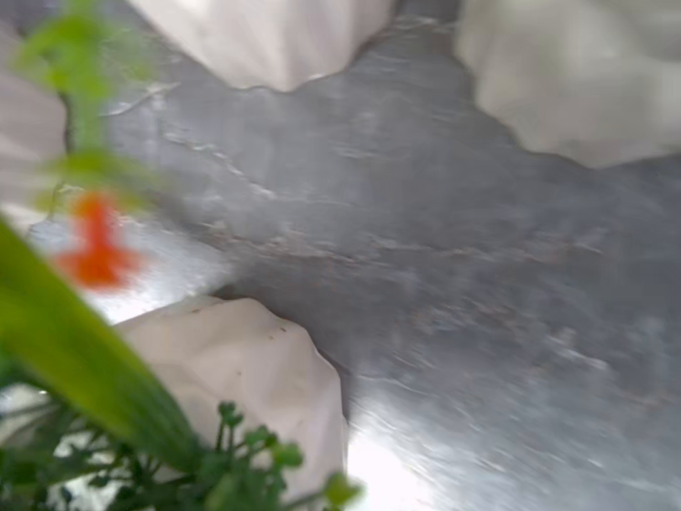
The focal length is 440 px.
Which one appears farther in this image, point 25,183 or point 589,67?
point 25,183

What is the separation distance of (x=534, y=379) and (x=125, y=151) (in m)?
0.169

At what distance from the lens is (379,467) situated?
0.533ft

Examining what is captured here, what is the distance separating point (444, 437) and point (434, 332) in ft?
0.118

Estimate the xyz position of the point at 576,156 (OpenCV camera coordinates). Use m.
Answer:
(0.071, -0.028, 0.148)

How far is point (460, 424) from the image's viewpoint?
0.524 feet

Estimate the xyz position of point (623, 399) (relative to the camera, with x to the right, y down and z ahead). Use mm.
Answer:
(92, 45, 155)

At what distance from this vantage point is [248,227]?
0.163m

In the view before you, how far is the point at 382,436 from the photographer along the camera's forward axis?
162mm

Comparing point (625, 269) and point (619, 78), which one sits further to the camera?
point (625, 269)

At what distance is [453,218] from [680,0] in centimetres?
8.4

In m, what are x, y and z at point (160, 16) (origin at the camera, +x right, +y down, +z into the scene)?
(-0.049, -0.060, 0.118)

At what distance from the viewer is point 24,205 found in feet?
0.504

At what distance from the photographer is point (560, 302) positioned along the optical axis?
15.6 cm

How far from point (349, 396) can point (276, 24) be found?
0.116 metres

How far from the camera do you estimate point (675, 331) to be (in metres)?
0.153

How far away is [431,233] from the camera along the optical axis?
158 millimetres

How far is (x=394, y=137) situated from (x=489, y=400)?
92 millimetres

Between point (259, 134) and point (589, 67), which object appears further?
point (259, 134)

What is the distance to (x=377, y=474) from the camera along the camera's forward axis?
16.3cm

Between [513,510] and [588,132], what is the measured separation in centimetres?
11.9
